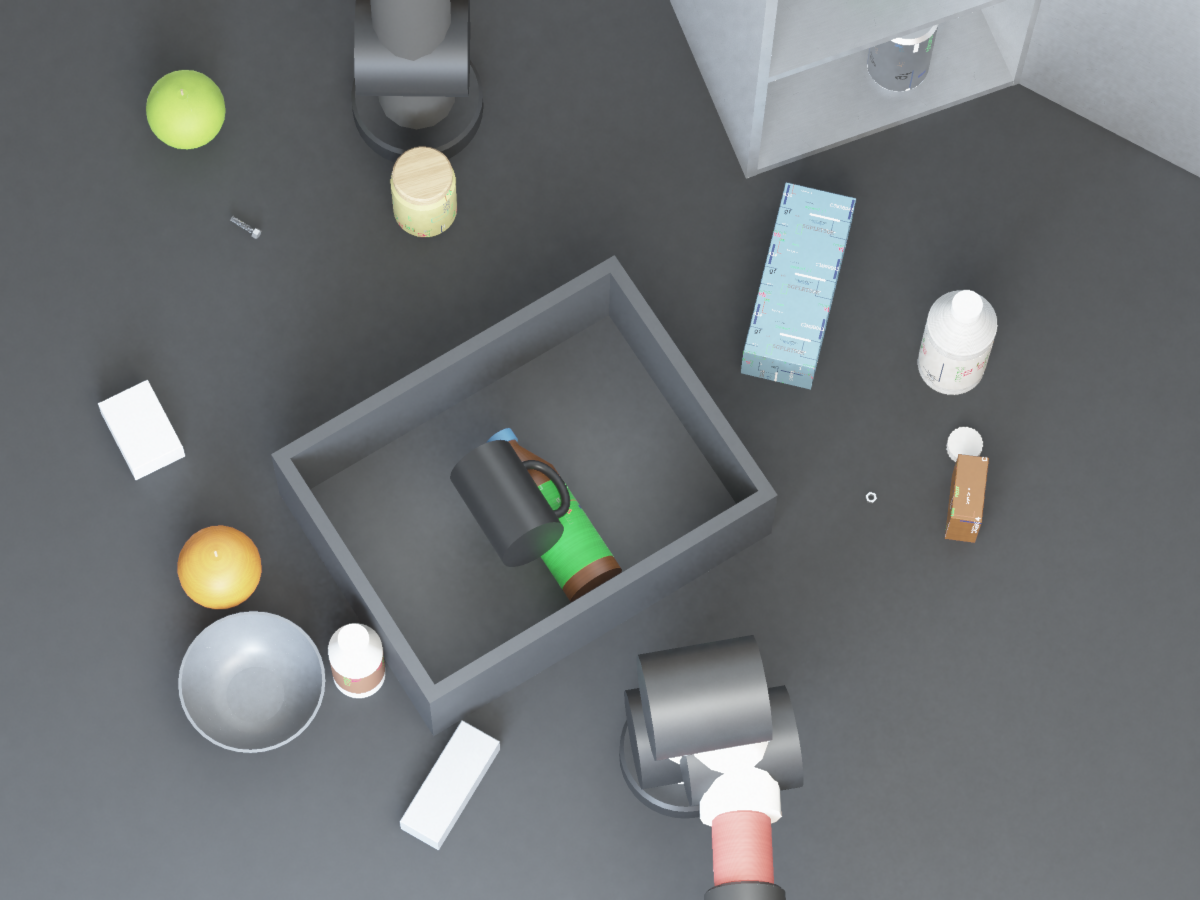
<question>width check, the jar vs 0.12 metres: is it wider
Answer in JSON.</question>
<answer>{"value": false}</answer>
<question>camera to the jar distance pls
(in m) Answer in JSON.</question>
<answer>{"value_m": 3.94}</answer>
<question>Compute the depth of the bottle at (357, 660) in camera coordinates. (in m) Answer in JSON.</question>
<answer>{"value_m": 3.77}</answer>
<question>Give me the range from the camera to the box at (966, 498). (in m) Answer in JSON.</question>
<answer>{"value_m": 3.86}</answer>
